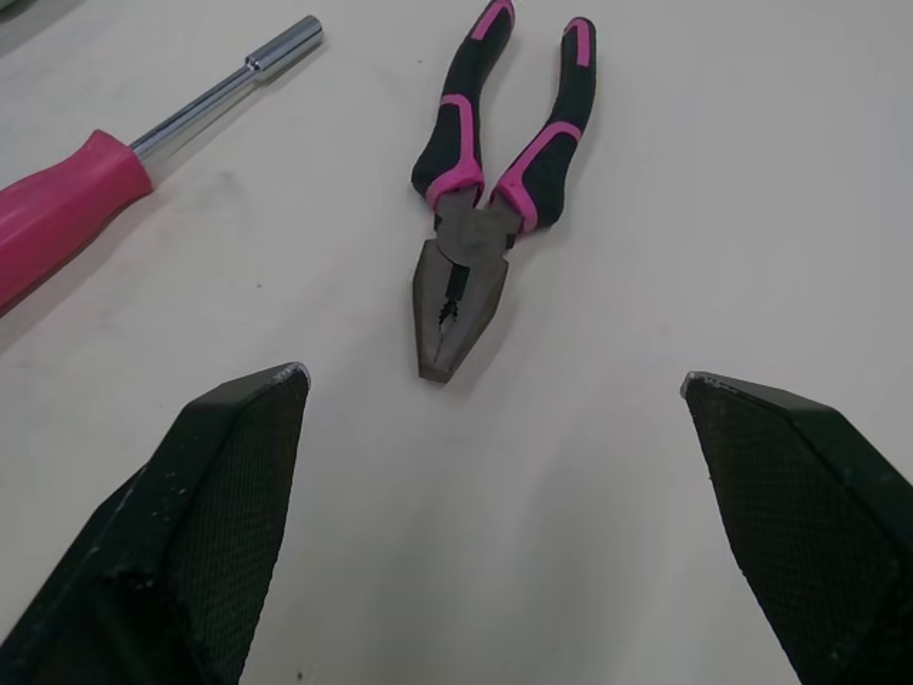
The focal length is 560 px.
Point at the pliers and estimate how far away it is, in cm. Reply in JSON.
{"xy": [461, 271], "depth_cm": 15.6}
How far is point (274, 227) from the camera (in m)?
0.170
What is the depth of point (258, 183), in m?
0.176
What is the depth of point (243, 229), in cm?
16.9
